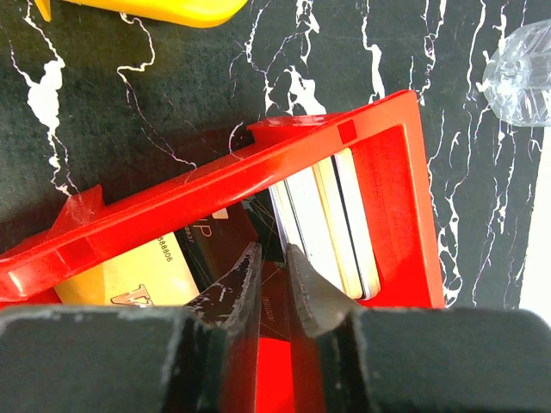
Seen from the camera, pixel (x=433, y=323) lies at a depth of 3.4 centimetres.
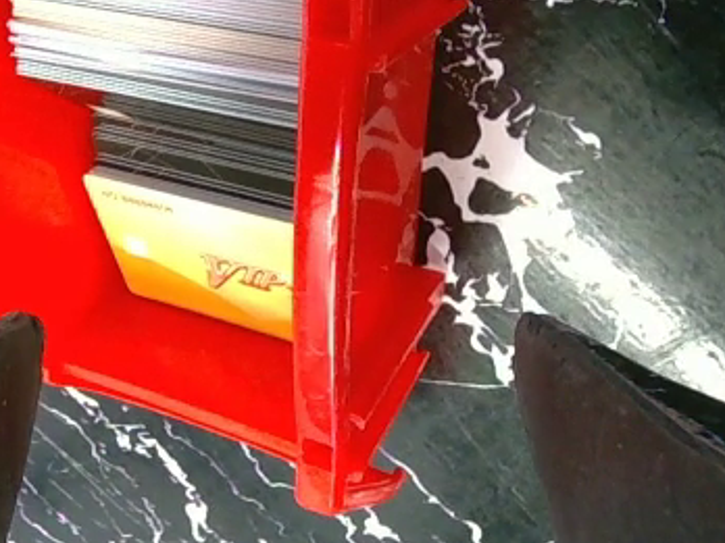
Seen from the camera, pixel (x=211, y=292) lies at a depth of 24.7 centimetres.
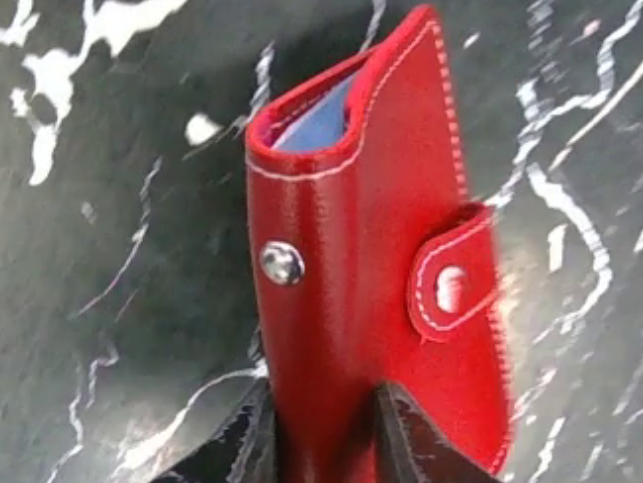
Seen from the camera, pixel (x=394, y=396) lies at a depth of 13.1 centimetres.
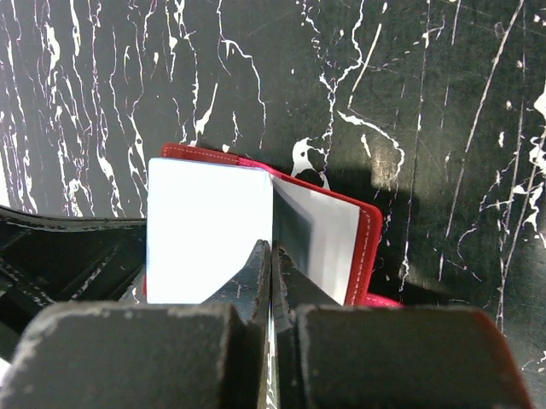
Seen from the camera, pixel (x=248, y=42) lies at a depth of 18.2 centimetres.
